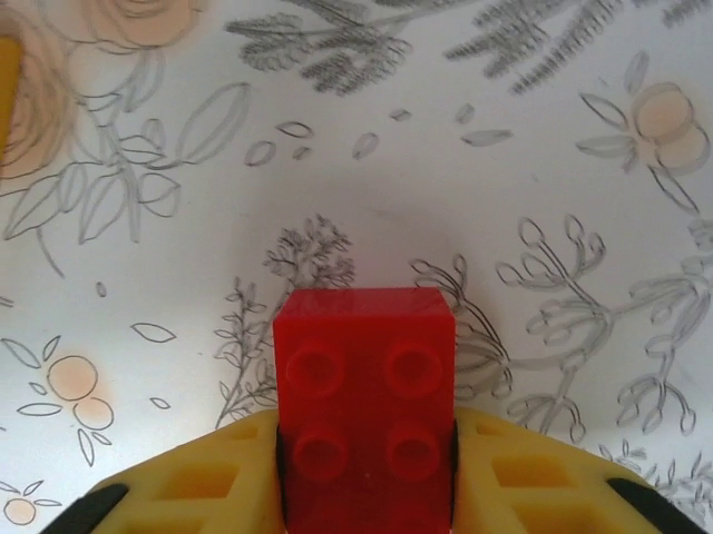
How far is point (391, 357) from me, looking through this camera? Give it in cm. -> 7.5 centimeters
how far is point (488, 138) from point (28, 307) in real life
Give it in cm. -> 10.8 centimeters
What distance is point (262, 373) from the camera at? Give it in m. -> 0.099 meters
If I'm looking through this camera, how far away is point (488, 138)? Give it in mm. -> 85 millimeters
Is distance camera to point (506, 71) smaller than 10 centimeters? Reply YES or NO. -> YES
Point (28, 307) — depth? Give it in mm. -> 99 millimeters
